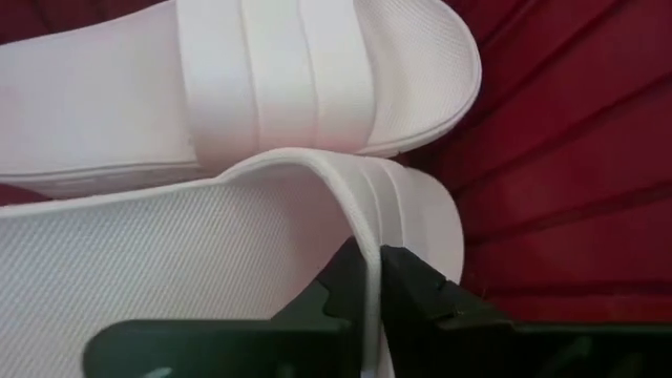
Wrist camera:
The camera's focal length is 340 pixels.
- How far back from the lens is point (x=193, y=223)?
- ~127 mm
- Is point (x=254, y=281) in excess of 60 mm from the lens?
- yes
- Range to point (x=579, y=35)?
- ~142 mm
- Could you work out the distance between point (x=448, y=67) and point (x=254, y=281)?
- ~135 mm
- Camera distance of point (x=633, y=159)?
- ~130 mm
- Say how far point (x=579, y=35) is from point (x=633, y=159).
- ~56 mm
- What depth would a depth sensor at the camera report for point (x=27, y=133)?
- ~159 mm
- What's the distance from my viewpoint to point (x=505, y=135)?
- ~186 mm
